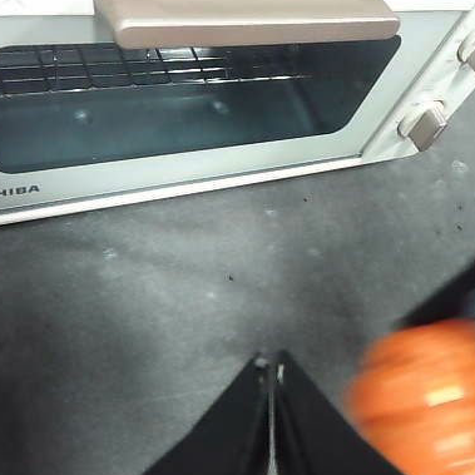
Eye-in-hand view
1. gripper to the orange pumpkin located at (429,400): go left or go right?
Right
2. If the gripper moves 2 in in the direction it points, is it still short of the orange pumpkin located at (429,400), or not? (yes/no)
Yes
